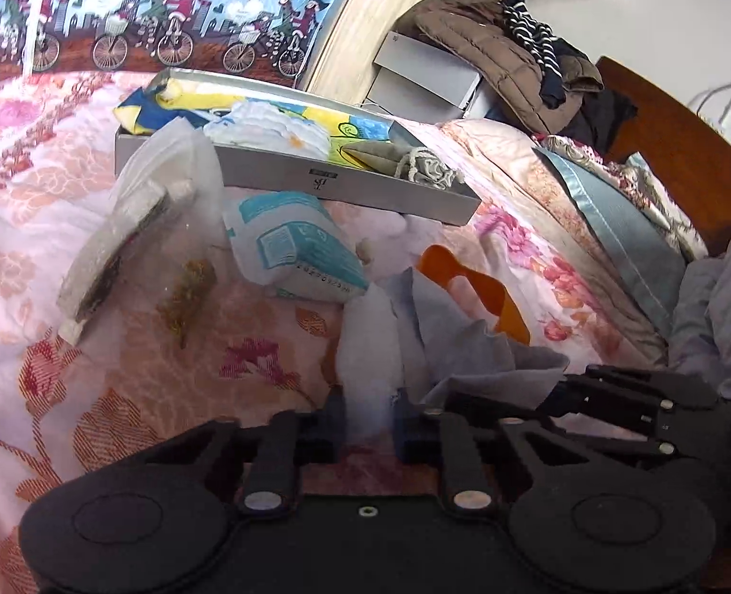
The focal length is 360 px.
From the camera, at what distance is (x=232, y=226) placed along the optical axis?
0.18 metres

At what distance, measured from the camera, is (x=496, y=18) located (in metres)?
0.90

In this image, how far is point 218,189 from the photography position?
0.16 meters

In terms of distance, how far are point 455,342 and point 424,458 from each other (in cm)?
9.2

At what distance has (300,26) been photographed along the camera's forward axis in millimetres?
833

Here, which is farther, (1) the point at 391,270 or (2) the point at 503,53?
(2) the point at 503,53

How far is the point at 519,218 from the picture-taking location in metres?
0.53

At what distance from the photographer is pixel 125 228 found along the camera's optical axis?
0.11m

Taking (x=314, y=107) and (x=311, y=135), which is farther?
(x=314, y=107)

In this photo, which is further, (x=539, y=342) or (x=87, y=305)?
(x=539, y=342)

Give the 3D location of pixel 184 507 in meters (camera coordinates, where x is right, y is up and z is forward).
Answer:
(-0.033, -0.038, 0.050)

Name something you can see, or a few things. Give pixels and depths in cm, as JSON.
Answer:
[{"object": "grey metal tray", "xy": [364, 186], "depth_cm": 30.4}, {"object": "crumpled white-grey cloth", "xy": [440, 339], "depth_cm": 18.3}]

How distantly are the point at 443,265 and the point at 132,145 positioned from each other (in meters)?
0.25

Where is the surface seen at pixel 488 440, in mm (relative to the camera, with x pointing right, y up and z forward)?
(33, -38, 85)

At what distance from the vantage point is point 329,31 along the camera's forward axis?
897 millimetres

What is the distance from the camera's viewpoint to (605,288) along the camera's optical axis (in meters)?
0.52

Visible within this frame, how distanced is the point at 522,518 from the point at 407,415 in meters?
0.06

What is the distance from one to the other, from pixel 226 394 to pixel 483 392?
11.2cm
